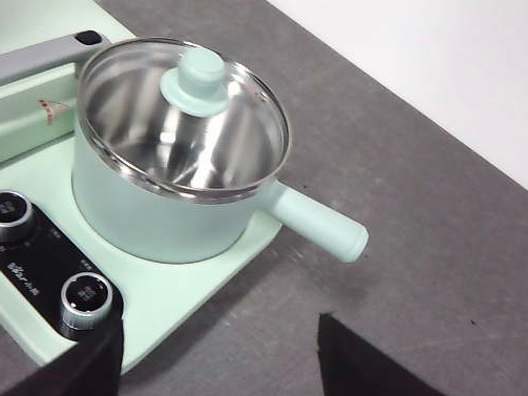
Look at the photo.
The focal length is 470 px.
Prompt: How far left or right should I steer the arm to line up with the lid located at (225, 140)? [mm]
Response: right 3 millimetres

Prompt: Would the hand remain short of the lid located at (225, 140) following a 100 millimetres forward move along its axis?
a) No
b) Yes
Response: b

